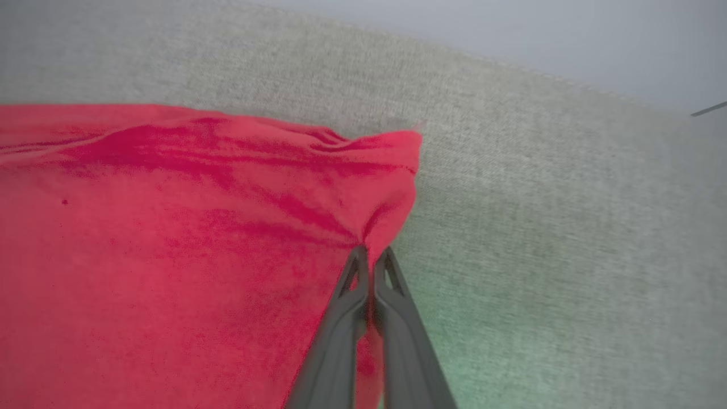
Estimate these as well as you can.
Estimate the distance from the camera to the point at (488, 374). Tell me briefly. -> Somewhere near 13 centimeters.
I want to know how far the point at (491, 382) is from the point at (474, 392). Tell me briefly. -> Roughly 1 centimeter.
Estimate the camera's range to the point at (466, 332). Tell me briefly. -> Looks like 13 centimeters.
is the camera less than 20 centimeters away from the point at (474, 392)
Reply YES or NO. -> YES
How far apart, point to point, are the point at (466, 332) and the point at (488, 374)? Tell me briefly. -> Looks like 2 centimeters.
Along the viewing direction, how far away is the point at (491, 382)? Answer in a sentence. -> Its depth is about 13 centimeters.
